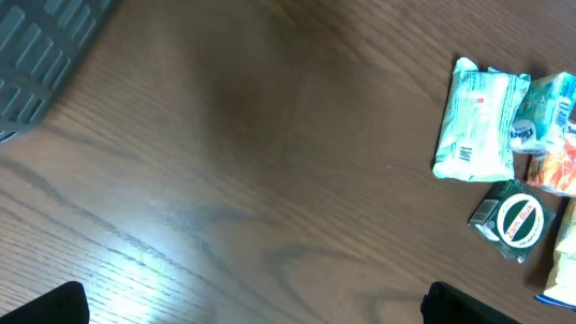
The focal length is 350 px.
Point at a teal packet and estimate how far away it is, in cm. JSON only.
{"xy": [544, 113], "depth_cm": 33.2}
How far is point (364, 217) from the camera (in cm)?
35.5
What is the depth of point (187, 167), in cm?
32.9
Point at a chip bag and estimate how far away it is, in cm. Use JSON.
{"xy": [487, 92], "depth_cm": 33.8}
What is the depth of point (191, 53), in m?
0.327
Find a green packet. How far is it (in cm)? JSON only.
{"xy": [511, 218], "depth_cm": 35.5}
